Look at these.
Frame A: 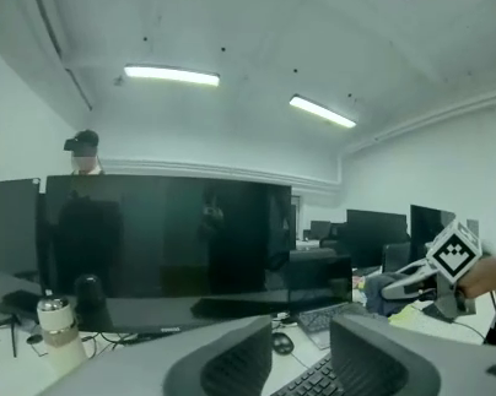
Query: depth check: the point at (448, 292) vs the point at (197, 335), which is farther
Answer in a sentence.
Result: Of the point at (448, 292) and the point at (197, 335), the more distant from the viewpoint is the point at (448, 292).
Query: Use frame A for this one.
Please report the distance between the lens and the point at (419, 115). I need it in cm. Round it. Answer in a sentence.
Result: Measured from the camera, the point at (419, 115) is 225 centimetres away.
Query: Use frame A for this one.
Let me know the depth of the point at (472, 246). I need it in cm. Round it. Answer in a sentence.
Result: The estimated depth of the point at (472, 246) from the camera is 13 centimetres.
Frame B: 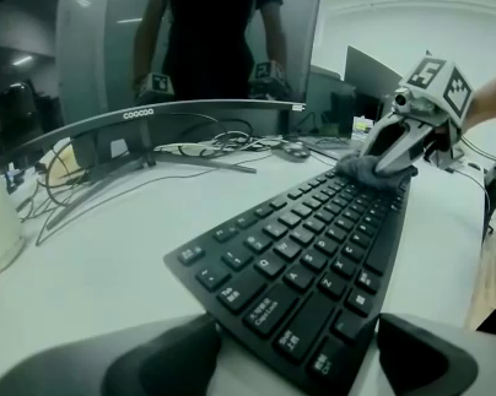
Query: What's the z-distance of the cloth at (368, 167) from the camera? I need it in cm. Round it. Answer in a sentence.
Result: From where the picture was taken, the cloth at (368, 167) is about 21 centimetres away.
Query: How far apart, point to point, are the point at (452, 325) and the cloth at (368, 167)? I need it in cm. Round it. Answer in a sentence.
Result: Between the point at (452, 325) and the cloth at (368, 167), the distance is 21 centimetres.
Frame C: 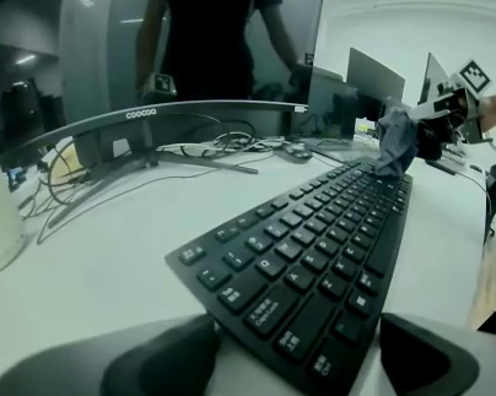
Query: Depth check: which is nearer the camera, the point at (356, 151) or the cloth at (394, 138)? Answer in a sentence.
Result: Looking at the point at (356, 151) and the cloth at (394, 138), the camera sits closer to the cloth at (394, 138).
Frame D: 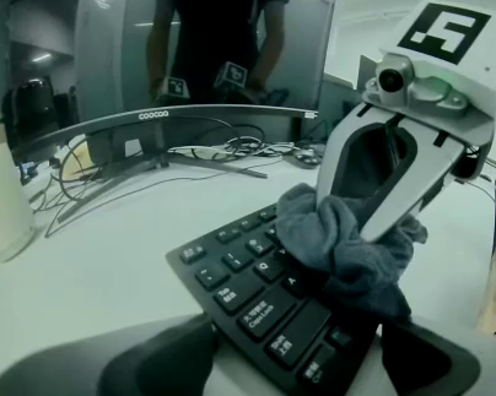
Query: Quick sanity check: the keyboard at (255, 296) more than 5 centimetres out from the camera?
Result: Yes.
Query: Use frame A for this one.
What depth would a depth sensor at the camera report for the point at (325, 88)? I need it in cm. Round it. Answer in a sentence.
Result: The distance from the camera to the point at (325, 88) is 275 centimetres.
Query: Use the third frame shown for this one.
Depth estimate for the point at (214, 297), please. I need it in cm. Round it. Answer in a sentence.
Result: Looking through the camera, the point at (214, 297) is about 9 centimetres away.
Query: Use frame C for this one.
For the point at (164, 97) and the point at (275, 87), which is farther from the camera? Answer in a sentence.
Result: Comparing the point at (275, 87) and the point at (164, 97), the more distant object is the point at (275, 87).
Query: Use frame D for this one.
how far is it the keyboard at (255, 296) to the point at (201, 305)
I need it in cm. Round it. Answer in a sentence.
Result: The vector from the keyboard at (255, 296) to the point at (201, 305) has a length of 3 centimetres.
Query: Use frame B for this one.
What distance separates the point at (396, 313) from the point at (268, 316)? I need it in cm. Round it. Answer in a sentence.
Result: The actual distance between the point at (396, 313) and the point at (268, 316) is close to 9 centimetres.
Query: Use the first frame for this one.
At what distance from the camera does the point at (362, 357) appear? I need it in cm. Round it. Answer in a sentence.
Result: The distance between the camera and the point at (362, 357) comes out to 6 centimetres.
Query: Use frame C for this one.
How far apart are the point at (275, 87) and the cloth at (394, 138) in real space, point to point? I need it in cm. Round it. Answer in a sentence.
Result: Taking depth into account, the point at (275, 87) and the cloth at (394, 138) are 24 centimetres apart.
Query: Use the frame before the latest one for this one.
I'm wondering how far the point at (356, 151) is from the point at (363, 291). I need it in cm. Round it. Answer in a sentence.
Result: Between the point at (363, 291) and the point at (356, 151), the distance is 52 centimetres.
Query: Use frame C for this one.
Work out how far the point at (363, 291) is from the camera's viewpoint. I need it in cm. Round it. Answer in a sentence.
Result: As far as I can tell, the point at (363, 291) is 9 centimetres from the camera.
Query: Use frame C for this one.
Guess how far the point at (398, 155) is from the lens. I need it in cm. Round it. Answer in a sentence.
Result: The distance between the lens and the point at (398, 155) is 26 centimetres.
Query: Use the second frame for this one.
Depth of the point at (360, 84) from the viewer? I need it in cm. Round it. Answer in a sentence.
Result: As far as I can tell, the point at (360, 84) is 71 centimetres from the camera.
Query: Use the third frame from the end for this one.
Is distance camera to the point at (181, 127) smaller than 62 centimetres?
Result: Yes.
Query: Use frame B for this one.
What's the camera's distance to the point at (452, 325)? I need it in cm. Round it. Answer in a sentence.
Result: The camera sees the point at (452, 325) at a depth of 6 centimetres.
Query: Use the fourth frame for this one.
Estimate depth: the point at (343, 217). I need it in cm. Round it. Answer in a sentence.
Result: The distance between the camera and the point at (343, 217) comes out to 10 centimetres.
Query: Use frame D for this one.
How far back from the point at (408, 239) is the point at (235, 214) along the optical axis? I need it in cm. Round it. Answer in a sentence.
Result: The point at (235, 214) is more remote from the camera than the point at (408, 239) by 13 centimetres.
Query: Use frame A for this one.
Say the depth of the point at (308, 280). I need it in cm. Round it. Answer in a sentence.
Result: The point at (308, 280) has a depth from the camera of 65 centimetres.
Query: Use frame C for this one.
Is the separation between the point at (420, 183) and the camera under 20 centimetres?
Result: No.
